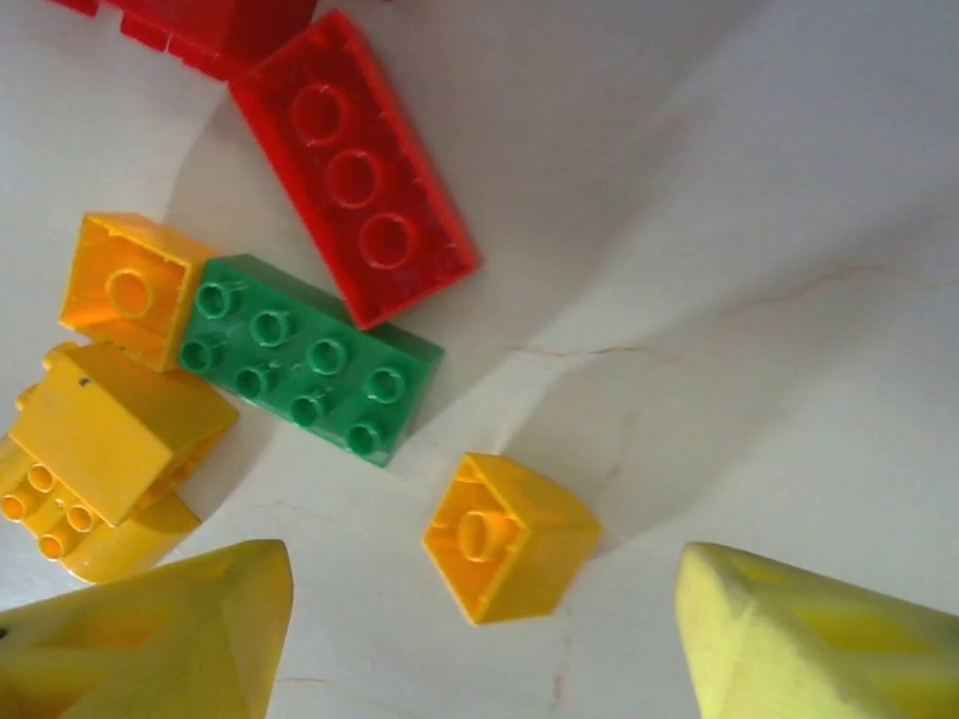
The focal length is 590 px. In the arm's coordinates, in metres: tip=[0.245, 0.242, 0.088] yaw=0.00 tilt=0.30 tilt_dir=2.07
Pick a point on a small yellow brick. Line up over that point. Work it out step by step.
Small yellow brick: pixel (510, 537)
Spot straight below the gripper: (522, 427)
Error right in the picture ≈ -0.001 m
Error up in the picture ≈ -0.023 m
Picture right, in the arm's axes = (cos(yaw), sin(yaw)) = (cos(0.00), sin(0.00)) = (1.000, 0.000)
Picture up, in the arm's axes = (-sin(yaw), cos(yaw)) = (0.000, 1.000)
Move = error right · picture right + error up · picture up = -0.001 · (1.000, 0.000) + (-0.023) · (0.000, 1.000) = (-0.001, -0.023) m
Target = tip + move = (0.245, 0.242) + (-0.001, -0.023) = (0.244, 0.219) m
Length of the move = √((-0.001)² + (-0.023)²) = 0.023 m
Lined up already (within 0.02 m)? 0.023 ≥ 0.02, so no
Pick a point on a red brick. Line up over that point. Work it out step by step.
Red brick: pixel (352, 165)
Spot straight below the gripper: (522, 427)
Error right in the picture ≈ -0.038 m
Error up in the picture ≈ 0.068 m
Picture right, in the arm's axes = (cos(yaw), sin(yaw)) = (cos(0.00), sin(0.00)) = (1.000, 0.000)
Picture up, in the arm's axes = (-sin(yaw), cos(yaw)) = (0.000, 1.000)
Move = error right · picture right + error up · picture up = -0.038 · (1.000, 0.000) + 0.068 · (0.000, 1.000) = (-0.038, 0.068) m
Target = tip + move = (0.245, 0.242) + (-0.038, 0.068) = (0.207, 0.310) m
Length of the move = √((-0.038)² + 0.068²) = 0.078 m
Lined up already (within 0.02 m)? 0.078 ≥ 0.02, so no
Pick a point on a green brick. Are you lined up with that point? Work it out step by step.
Green brick: pixel (307, 360)
Spot straight below the gripper: (522, 427)
Error right in the picture ≈ -0.053 m
Error up in the picture ≈ 0.021 m
Picture right, in the arm's axes = (cos(yaw), sin(yaw)) = (cos(0.00), sin(0.00)) = (1.000, 0.000)
Picture up, in the arm's axes = (-sin(yaw), cos(yaw)) = (0.000, 1.000)
Move = error right · picture right + error up · picture up = -0.053 · (1.000, 0.000) + 0.021 · (0.000, 1.000) = (-0.053, 0.021) m
Target = tip + move = (0.245, 0.242) + (-0.053, 0.021) = (0.192, 0.263) m
Length of the move = √((-0.053)² + 0.021²) = 0.057 m
Lined up (within 0.02 m)? 0.057 ≥ 0.02, so no
